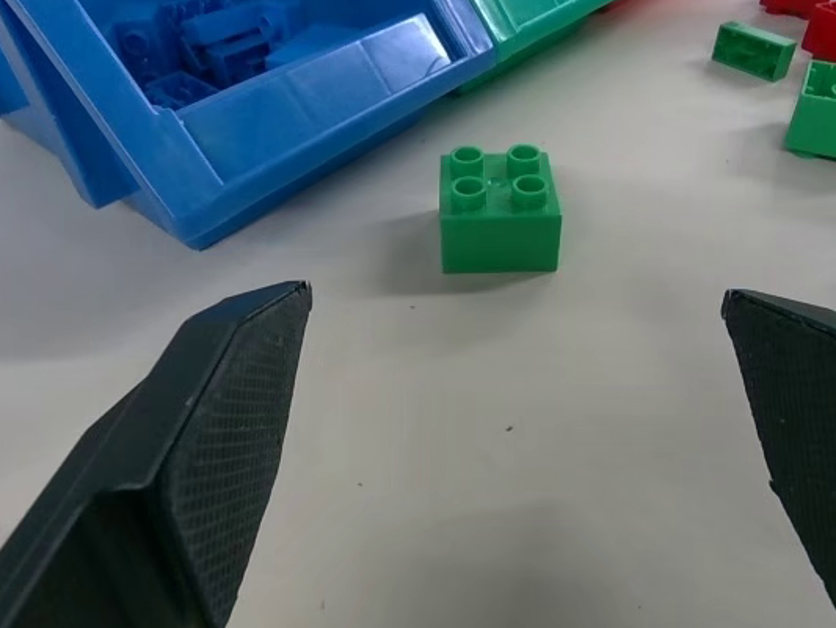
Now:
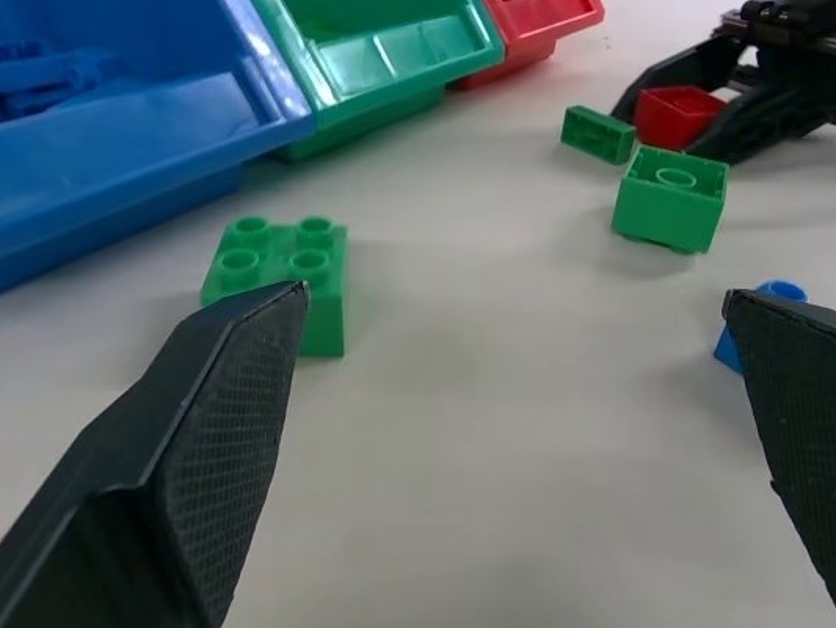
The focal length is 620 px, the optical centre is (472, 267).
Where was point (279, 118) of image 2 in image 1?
[468, 54]
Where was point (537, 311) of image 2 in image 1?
[724, 228]
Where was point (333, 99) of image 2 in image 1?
[509, 31]
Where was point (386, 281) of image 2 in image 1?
[577, 204]
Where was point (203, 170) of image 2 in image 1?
[413, 106]
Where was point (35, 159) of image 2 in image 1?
[290, 105]
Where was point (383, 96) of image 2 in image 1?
[551, 24]
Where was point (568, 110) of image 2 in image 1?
[722, 27]
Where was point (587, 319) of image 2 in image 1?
[773, 234]
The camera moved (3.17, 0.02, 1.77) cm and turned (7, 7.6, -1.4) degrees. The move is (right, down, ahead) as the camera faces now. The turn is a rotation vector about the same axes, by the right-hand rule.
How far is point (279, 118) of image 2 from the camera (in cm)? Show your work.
In image 1: (468, 54)
Lens distortion: small
Without the rotation = (468, 54) rotated by (-7, -7.6, 1.4) degrees = (391, 133)
Parallax in x = 391 − 279 = 112 px
Pixels from centre = 391 − 472 = -81 px
Depth = (focal length × move right − pixels from centre × move ahead) / parallax = (620 × 3.17 − (-81) × 1.77) / 112 = (1965.4 − (-143.37)) / 112 = 2108.77 / 112 = 18.8 cm
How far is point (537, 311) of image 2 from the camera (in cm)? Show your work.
In image 1: (724, 228)
Lens distortion: small
Without the rotation = (724, 228) rotated by (-7, -7.6, 1.4) degrees = (632, 309)
Parallax in x = 632 − 537 = 95 px
Pixels from centre = 632 − 472 = 160 px
Depth = (focal length × move right − pixels from centre × move ahead) / parallax = (620 × 3.17 − 160 × 1.77) / 95 = (1965.4 − 283.2) / 95 = 1682.2 / 95 = 17.7 cm
